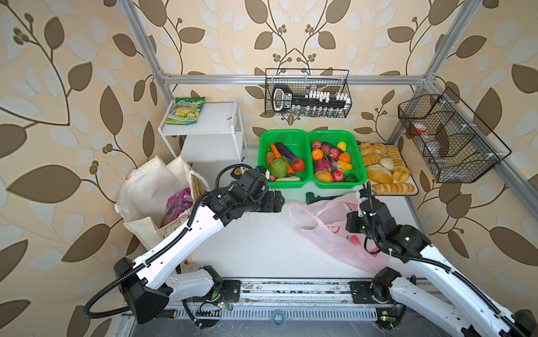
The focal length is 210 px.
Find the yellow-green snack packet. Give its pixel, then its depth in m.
(185, 111), 0.855 m
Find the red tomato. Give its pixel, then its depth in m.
(297, 165), 1.043 m
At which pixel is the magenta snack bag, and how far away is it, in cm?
(174, 206), 84.1 cm
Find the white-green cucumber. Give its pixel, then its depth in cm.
(291, 179), 102.3 cm
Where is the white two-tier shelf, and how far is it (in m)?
(217, 134), 0.825 m
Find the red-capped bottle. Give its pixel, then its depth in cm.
(418, 129), 82.2 cm
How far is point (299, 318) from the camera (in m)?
0.708
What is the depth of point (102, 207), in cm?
65.1
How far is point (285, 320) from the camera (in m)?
0.692
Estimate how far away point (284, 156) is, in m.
1.125
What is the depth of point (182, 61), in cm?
89.4
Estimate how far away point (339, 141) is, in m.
1.182
